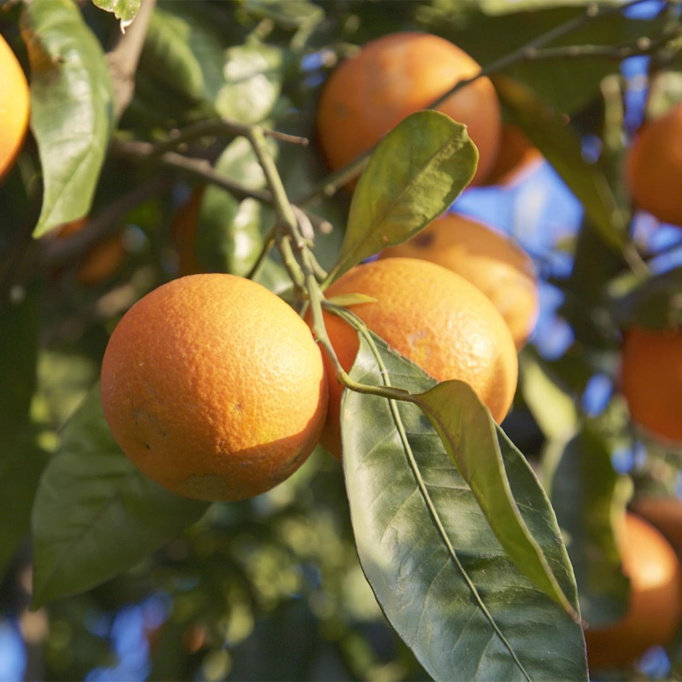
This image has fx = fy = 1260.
The straight-line distance between pixel column 418, row 561 and the orange near column 213, row 387 is 8.8 cm.
Out of the glossy green leaf near column 488, row 477 and pixel column 350, row 113, the one further from the camera is pixel column 350, row 113.
Relative to the camera, the orange near column 213, row 387 sits at a depth of 40.7 cm.
Measured point to point, pixel column 285, row 452 and the glossy green leaf near column 488, row 477 are 7.8 cm apart.
